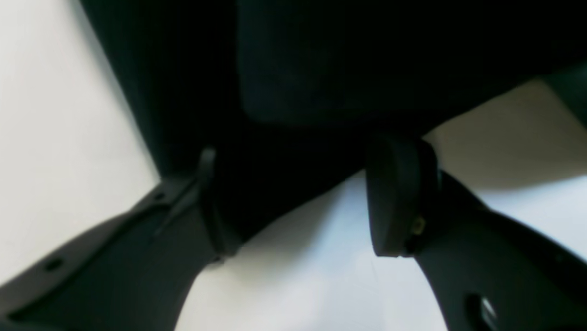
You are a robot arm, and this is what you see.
Distance of the T-shirt @ (342, 52) relative to the surface at (403, 185)?
2.7 in
Please tell me the depth of the T-shirt @ (342, 52) as seen from the camera.
4.7 in
Is the surface at (132, 254) or is the surface at (85, 7) the farther one from the camera?
the surface at (85, 7)
the depth at the surface at (525, 146)?
4.7 in
How far are the surface at (462, 167) and the surface at (128, 68) from each other?
5.6 in
i need the depth for the surface at (462, 167)
4.6 in
Tell me how far into the scene the surface at (277, 256) sits, measured from the camera.
4.5 in
how far away is the surface at (403, 185) from the camera in this shot
3.0 in
